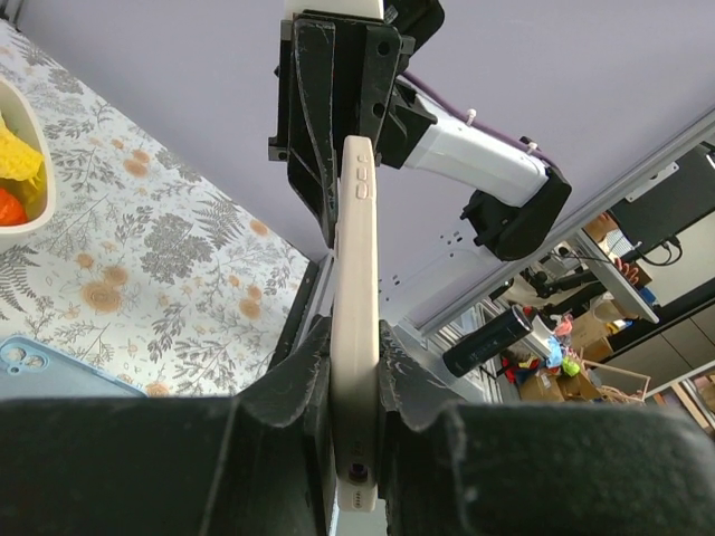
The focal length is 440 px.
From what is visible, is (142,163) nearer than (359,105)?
No

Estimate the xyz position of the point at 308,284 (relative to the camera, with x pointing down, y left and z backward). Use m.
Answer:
(0.024, 0.098, -0.855)

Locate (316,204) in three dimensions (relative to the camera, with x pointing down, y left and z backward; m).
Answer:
(-0.043, 0.027, -0.276)

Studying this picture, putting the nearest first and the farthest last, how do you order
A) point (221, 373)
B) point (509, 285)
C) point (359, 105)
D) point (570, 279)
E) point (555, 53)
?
point (359, 105) → point (221, 373) → point (555, 53) → point (570, 279) → point (509, 285)

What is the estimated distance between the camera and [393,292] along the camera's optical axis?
61.6 cm

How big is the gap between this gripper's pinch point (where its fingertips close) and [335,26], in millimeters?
184

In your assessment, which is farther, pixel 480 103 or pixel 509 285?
pixel 509 285

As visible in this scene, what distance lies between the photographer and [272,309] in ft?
2.398

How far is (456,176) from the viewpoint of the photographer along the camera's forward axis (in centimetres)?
45.5

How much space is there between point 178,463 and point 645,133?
3.079ft

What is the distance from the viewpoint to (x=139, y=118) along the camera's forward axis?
82.3 centimetres

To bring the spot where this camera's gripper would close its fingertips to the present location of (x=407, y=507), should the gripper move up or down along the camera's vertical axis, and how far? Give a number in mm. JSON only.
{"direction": "down", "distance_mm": 17}

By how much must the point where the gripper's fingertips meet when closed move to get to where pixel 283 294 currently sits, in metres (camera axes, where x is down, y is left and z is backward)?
(0.020, 0.133, -0.629)

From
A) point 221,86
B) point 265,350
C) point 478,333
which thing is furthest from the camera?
point 478,333

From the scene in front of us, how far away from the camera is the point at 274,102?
811mm

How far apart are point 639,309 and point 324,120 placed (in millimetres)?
1114

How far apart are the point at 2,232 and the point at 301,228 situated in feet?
1.888

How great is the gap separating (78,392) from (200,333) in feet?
0.578

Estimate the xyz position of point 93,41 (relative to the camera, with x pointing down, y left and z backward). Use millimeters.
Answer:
(-421, 486, -787)

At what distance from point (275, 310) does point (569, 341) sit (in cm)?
415.1

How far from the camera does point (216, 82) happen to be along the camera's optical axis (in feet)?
2.632

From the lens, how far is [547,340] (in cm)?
155.5

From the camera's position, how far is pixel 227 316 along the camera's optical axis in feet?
2.144

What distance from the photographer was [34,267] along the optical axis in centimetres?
49.5

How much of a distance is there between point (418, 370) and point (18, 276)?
544mm

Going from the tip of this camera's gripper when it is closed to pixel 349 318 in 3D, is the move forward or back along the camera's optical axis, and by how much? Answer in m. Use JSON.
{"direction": "back", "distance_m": 0.038}

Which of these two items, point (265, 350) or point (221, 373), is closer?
point (221, 373)
